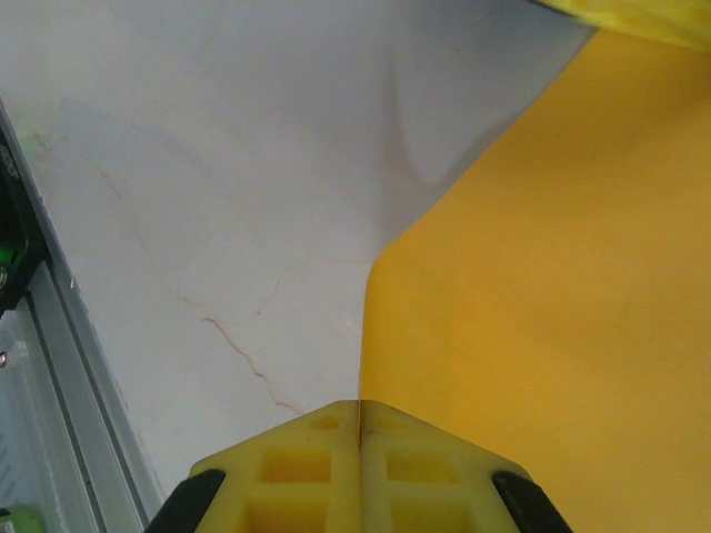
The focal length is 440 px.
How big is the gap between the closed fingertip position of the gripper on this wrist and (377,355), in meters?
0.034

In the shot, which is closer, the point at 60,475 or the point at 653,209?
the point at 653,209

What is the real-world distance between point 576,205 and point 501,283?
2.5 cm

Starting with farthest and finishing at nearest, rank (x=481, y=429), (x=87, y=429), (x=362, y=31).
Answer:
(x=87, y=429) > (x=362, y=31) > (x=481, y=429)

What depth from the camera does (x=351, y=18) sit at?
153 mm

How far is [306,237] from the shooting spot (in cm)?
15.0

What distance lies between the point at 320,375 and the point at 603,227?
0.294ft

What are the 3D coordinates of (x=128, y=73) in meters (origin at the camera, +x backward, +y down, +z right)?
(-0.238, -0.106, -0.124)

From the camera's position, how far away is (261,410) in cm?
15.0

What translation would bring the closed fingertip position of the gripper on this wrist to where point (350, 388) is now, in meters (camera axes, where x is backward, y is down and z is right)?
(-0.038, 0.003, -0.002)

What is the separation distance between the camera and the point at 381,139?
13.8 cm

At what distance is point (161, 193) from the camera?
0.664 feet

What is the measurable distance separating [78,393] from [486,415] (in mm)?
209

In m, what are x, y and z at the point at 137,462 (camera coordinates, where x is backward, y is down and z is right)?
(-0.185, 0.084, -0.092)

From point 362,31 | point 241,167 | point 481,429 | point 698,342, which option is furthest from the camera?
point 241,167

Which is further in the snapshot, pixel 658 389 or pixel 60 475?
pixel 60 475

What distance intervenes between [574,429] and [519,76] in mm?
90

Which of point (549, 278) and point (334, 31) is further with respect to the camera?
point (334, 31)

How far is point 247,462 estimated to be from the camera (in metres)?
0.066

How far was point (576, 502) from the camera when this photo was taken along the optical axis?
0.095m

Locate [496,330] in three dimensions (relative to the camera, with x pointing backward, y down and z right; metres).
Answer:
(-0.110, 0.016, 0.036)

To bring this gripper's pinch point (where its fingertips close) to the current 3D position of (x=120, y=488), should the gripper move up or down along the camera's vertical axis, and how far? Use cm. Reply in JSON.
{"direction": "down", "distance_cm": 6.3}

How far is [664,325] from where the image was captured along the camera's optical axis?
3.58 inches

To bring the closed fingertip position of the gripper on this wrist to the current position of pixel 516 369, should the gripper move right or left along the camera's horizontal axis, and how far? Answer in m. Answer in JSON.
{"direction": "right", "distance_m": 0.038}

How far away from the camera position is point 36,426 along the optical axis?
23.6 cm

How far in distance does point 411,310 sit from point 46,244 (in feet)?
0.822
